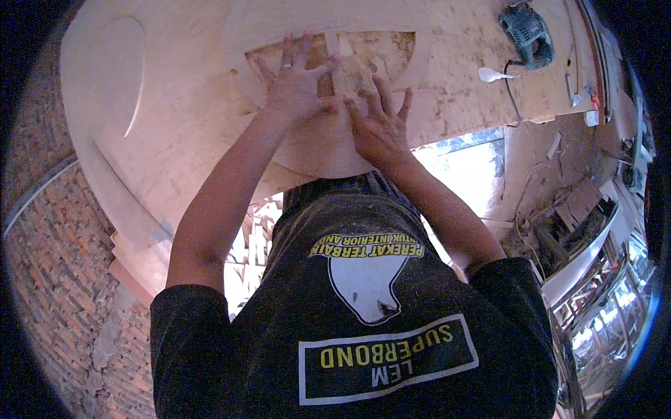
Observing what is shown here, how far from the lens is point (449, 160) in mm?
1264

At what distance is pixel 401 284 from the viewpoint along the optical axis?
0.674ft

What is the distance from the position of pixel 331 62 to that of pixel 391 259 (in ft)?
1.11

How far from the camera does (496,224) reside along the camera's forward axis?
4.746 feet

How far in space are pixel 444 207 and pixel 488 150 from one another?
4.497 feet

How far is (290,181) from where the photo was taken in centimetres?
46.7

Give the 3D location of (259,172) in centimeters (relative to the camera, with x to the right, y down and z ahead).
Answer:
(-10.1, -5.4, 28.1)

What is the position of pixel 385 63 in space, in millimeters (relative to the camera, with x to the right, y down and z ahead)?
(103, -292, 341)

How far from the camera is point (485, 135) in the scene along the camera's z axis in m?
1.14

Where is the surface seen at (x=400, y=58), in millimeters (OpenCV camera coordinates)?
(134, -303, 331)

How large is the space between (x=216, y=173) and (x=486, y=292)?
415 mm

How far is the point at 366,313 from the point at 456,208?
0.24 m

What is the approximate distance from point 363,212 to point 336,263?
0.301ft

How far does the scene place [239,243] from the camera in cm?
148.0

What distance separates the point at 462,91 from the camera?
1.195 feet

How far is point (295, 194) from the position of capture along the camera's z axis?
1.695ft

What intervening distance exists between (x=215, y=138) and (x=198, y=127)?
0.05m

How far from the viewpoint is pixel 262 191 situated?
476 millimetres
